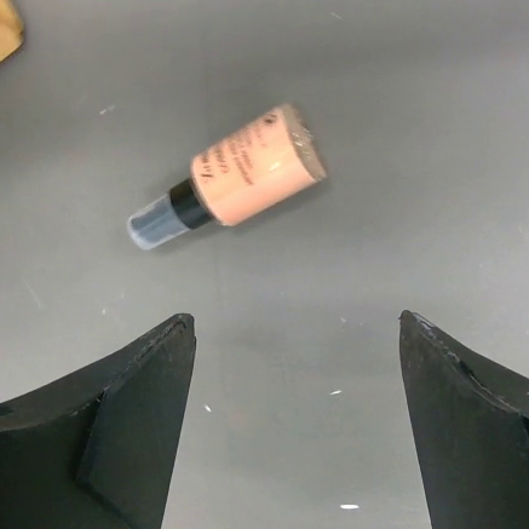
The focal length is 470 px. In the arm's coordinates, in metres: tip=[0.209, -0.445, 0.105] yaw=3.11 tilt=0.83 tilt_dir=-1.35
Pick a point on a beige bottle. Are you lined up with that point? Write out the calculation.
Beige bottle: at (268, 161)
Going straight down, the gripper lands at: (343, 291)
Offset right in the image: about -0.025 m
Offset up in the image: about 0.058 m
Image right, in the arm's axes = (cos(yaw), sin(yaw)) = (cos(3.11), sin(3.11)) = (-1.000, 0.032)
Image up, in the arm's axes = (-sin(yaw), cos(yaw)) = (-0.032, -1.000)
Move = offset right * image right + offset up * image up = -0.025 * (-1.000, 0.032) + 0.058 * (-0.032, -1.000) = (0.023, -0.059) m
Target = tip + move = (0.209, -0.445) + (0.023, -0.059) = (0.232, -0.504) m
Length of the move = sqrt(0.023^2 + (-0.059)^2) = 0.063 m
Lined up (within 0.02 m)? 0.063 >= 0.02, so no
